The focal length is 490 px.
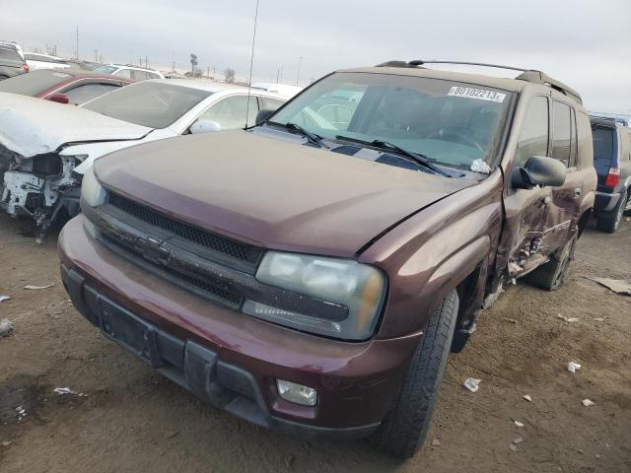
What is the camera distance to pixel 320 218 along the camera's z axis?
1.80 m

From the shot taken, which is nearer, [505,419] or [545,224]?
[505,419]

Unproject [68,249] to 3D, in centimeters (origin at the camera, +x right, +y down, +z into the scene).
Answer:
(-115, 6, 228)

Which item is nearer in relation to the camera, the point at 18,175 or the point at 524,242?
the point at 524,242

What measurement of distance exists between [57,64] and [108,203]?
2353 centimetres

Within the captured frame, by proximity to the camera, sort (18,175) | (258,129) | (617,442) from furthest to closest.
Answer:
(18,175)
(258,129)
(617,442)

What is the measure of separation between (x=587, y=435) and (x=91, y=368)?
107 inches

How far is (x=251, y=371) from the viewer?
5.47ft

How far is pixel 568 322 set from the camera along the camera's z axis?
4215mm

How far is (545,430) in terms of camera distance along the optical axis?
2666mm

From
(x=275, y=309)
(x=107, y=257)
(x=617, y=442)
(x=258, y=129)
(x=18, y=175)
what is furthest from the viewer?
(x=18, y=175)

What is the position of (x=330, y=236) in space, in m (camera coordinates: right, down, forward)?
(0.05, 0.00, 1.71)

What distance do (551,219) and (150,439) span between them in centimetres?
288

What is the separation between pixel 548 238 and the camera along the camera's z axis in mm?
3586

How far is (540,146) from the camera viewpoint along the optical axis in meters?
3.12

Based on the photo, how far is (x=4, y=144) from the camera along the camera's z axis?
13.1 feet

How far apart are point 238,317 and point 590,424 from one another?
7.33ft

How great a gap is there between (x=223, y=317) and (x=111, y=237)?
80 centimetres

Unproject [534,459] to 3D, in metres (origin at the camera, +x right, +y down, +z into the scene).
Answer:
(1.08, 1.10, 2.42)

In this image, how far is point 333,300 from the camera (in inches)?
65.6

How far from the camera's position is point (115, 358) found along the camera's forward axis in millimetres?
2746

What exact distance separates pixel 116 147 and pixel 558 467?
12.8ft

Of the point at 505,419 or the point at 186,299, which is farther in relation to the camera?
the point at 505,419
